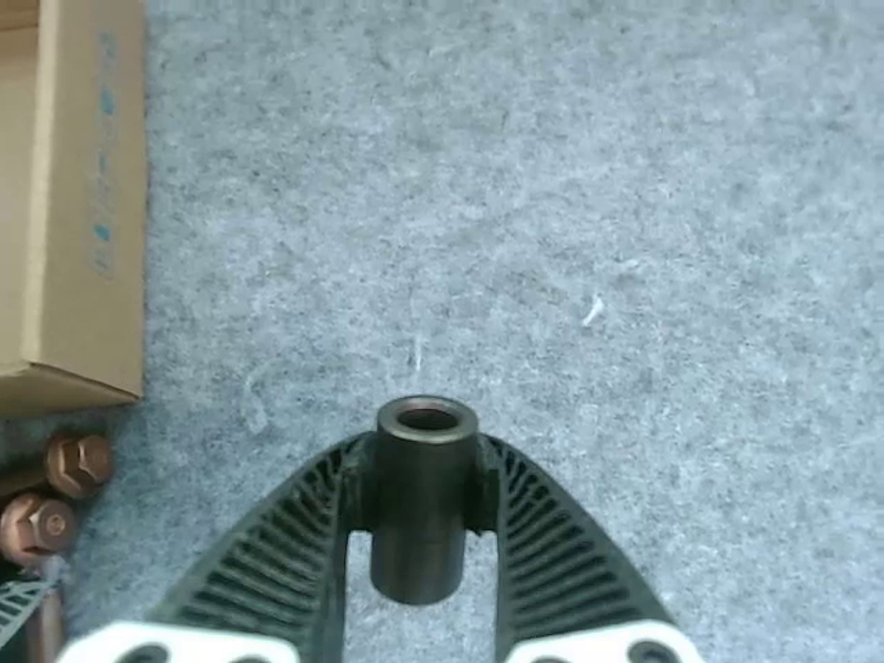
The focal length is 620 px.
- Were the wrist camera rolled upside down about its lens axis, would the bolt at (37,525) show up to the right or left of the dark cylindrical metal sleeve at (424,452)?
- Right.
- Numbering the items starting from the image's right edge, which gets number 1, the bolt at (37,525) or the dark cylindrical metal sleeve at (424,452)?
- The dark cylindrical metal sleeve.
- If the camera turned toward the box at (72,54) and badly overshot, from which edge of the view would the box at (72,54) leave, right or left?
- Right.
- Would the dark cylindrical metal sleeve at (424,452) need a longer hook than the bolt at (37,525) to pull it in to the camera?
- No.
